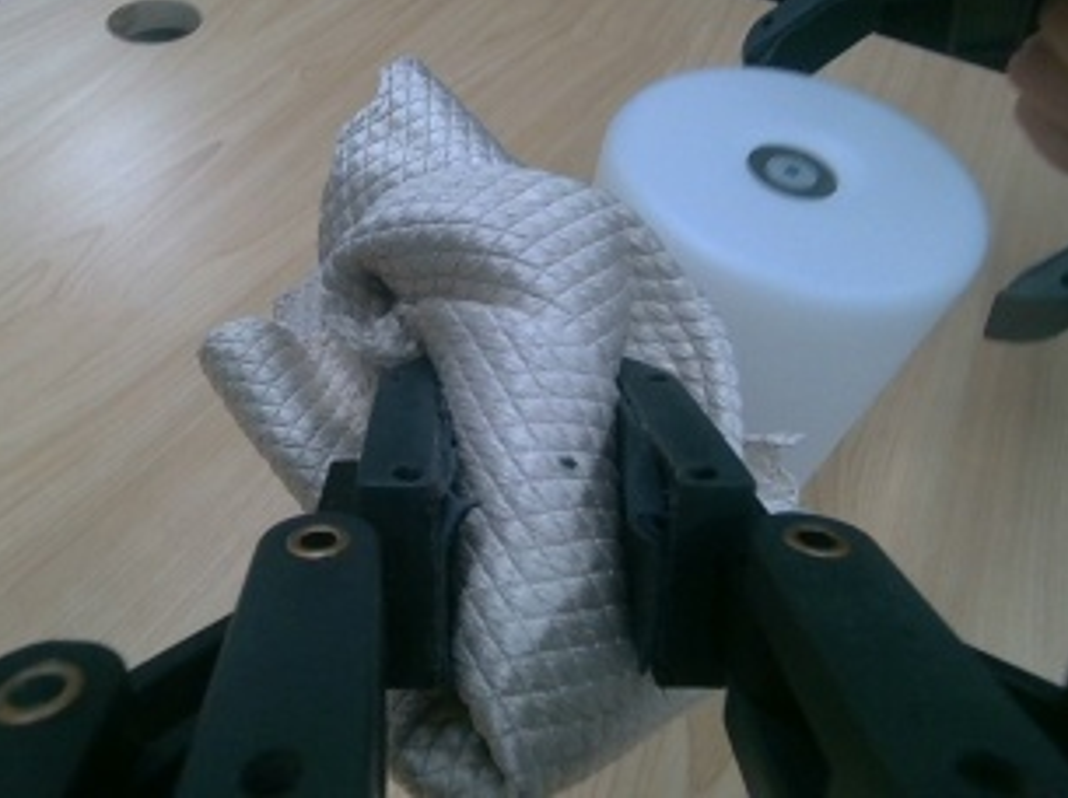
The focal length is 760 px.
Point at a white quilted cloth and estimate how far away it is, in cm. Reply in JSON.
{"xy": [491, 271], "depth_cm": 9.3}
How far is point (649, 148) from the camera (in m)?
0.164
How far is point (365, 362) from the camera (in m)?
0.109
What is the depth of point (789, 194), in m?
0.159
